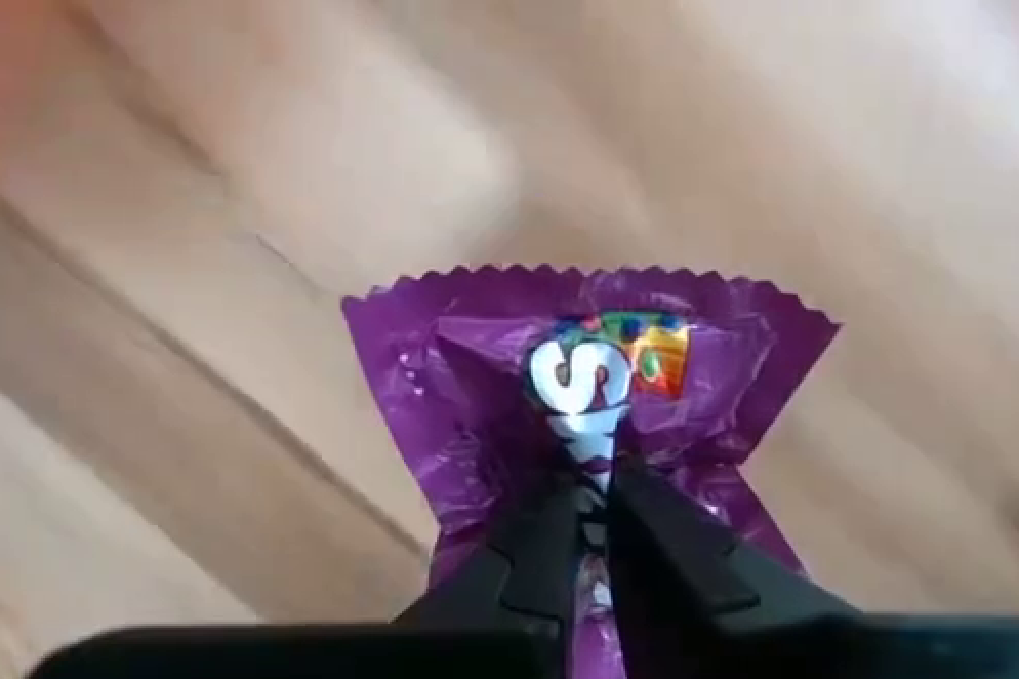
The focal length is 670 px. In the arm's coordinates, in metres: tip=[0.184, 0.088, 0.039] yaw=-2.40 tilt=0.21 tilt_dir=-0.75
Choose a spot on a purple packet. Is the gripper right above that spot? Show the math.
Purple packet: pixel (579, 411)
Going straight down, the gripper lands at: (578, 409)
Error right in the picture ≈ -0.004 m
Error up in the picture ≈ 0.013 m
Picture right, in the arm's axes = (cos(yaw), sin(yaw)) = (cos(-2.40), sin(-2.40)) = (-0.737, -0.675)
Picture up, in the arm's axes = (-sin(yaw), cos(yaw)) = (0.675, -0.737)
Move = error right × picture right + error up × picture up = -0.004 × (-0.737, -0.675) + 0.013 × (0.675, -0.737) = (0.012, -0.007) m
New position = tip + move = (0.184, 0.088) + (0.012, -0.007) = (0.196, 0.081) m
Distance to move = √(0.012² + (-0.007)²) = 0.014 m
Lined up (within 0.02 m)? 0.014 < 0.02, so yes
